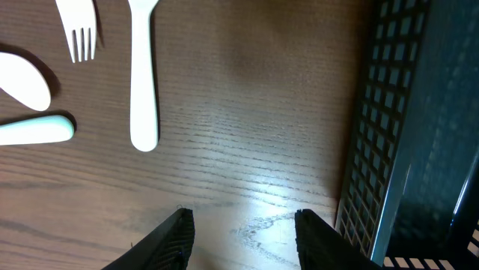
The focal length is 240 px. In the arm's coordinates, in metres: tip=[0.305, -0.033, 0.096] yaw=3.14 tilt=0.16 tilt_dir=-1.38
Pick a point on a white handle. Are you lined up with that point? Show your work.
White handle: at (46, 130)
Spot straight below the gripper: (244, 138)
Error right in the picture ≈ -0.162 m
Error up in the picture ≈ 0.007 m
Picture right, in the arm's axes = (cos(yaw), sin(yaw)) = (cos(3.14), sin(3.14)) = (-1.000, 0.002)
Picture up, in the arm's axes = (-sin(yaw), cos(yaw)) = (-0.002, -1.000)
Move = error right · picture right + error up · picture up = -0.162 · (-1.000, 0.002) + 0.007 · (-0.002, -1.000) = (0.162, -0.007) m
Target = tip + move = (0.305, -0.033) + (0.162, -0.007) = (0.467, -0.040) m
Length of the move = √(0.162² + (-0.007)²) = 0.162 m
Lined up (within 0.02 m)? 0.162 ≥ 0.02, so no
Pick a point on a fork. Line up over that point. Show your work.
Fork: at (82, 25)
Spot straight below the gripper: (244, 138)
Error right in the picture ≈ -0.117 m
Error up in the picture ≈ 0.085 m
Picture right, in the arm's axes = (cos(yaw), sin(yaw)) = (cos(3.14), sin(3.14)) = (-1.000, 0.002)
Picture up, in the arm's axes = (-sin(yaw), cos(yaw)) = (-0.002, -1.000)
Move = error right · picture right + error up · picture up = -0.117 · (-1.000, 0.002) + 0.085 · (-0.002, -1.000) = (0.117, -0.085) m
Target = tip + move = (0.305, -0.033) + (0.117, -0.085) = (0.422, -0.118) m
Length of the move = √(0.117² + (-0.085)²) = 0.145 m
Lined up before the move (within 0.02 m)? 0.145 ≥ 0.02, so no
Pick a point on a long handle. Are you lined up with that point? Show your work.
Long handle: at (144, 117)
Spot straight below the gripper: (244, 138)
Error right in the picture ≈ -0.079 m
Error up in the picture ≈ 0.018 m
Picture right, in the arm's axes = (cos(yaw), sin(yaw)) = (cos(3.14), sin(3.14)) = (-1.000, 0.002)
Picture up, in the arm's axes = (-sin(yaw), cos(yaw)) = (-0.002, -1.000)
Move = error right · picture right + error up · picture up = -0.079 · (-1.000, 0.002) + 0.018 · (-0.002, -1.000) = (0.079, -0.018) m
Target = tip + move = (0.305, -0.033) + (0.079, -0.018) = (0.384, -0.051) m
Length of the move = √(0.079² + (-0.018)²) = 0.081 m
Lined up (within 0.02 m)? 0.081 ≥ 0.02, so no
